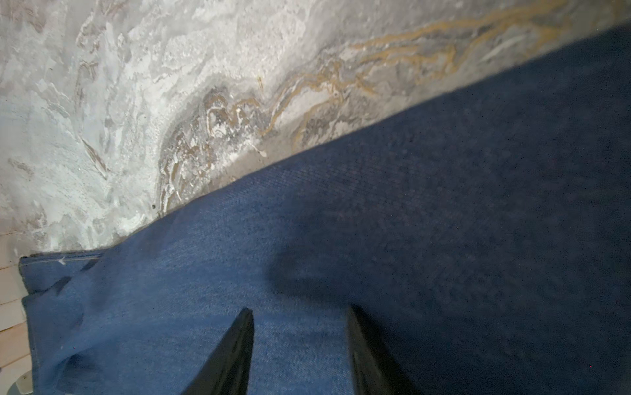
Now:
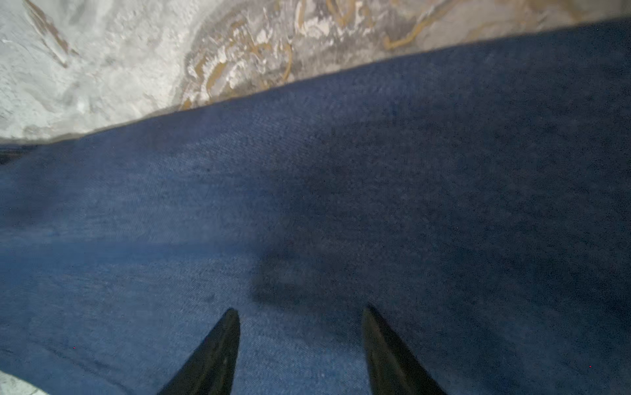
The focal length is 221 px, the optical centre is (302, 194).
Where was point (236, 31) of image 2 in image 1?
[179, 141]
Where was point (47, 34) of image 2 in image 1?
[96, 161]
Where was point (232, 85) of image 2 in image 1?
[183, 177]
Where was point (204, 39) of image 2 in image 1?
[165, 150]
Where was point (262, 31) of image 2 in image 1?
[192, 138]
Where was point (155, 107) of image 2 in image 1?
[149, 197]
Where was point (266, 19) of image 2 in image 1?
[192, 131]
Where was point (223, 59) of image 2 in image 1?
[176, 161]
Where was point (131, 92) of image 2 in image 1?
[137, 190]
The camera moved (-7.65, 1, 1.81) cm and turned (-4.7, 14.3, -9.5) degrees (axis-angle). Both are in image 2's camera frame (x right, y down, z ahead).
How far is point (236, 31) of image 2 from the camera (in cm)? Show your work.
Same point in image 1: (179, 141)
Lens distortion: small, but non-square pixels can throw off triangulation
Estimated depth ≈ 10.1 cm
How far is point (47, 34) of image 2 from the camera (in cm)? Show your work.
Same point in image 1: (96, 161)
Lens distortion: small, but non-square pixels can throw off triangulation
Estimated depth ≈ 13.1 cm
